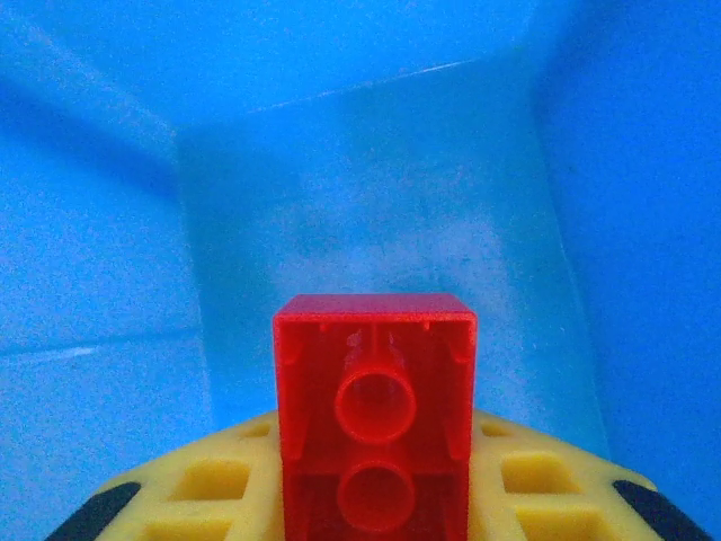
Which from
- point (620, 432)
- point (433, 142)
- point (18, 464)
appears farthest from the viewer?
point (433, 142)

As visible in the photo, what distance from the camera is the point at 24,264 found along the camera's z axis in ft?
0.299

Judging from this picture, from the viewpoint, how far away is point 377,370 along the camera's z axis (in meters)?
0.060

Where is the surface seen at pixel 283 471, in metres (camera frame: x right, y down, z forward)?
(-0.013, 0.032, 0.069)

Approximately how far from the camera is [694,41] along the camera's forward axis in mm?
73

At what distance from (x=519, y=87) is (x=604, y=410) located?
4.21 inches

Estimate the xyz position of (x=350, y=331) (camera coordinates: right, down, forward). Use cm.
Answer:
(-0.2, 0.9, 6.7)

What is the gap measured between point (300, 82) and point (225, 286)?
0.238 ft

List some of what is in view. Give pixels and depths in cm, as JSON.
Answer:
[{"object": "held brick", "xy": [375, 411], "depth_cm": 6.6}]

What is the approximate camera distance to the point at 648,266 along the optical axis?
100 mm

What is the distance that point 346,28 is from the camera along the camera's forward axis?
0.120 meters

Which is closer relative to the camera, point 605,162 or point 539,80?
point 605,162

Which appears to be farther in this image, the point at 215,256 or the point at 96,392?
the point at 215,256

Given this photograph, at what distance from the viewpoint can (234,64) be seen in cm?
12.6

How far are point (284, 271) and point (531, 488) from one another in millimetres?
106

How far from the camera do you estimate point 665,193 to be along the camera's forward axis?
8.9 centimetres

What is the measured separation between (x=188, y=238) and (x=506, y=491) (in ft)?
0.435

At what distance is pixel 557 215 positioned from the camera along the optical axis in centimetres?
14.3
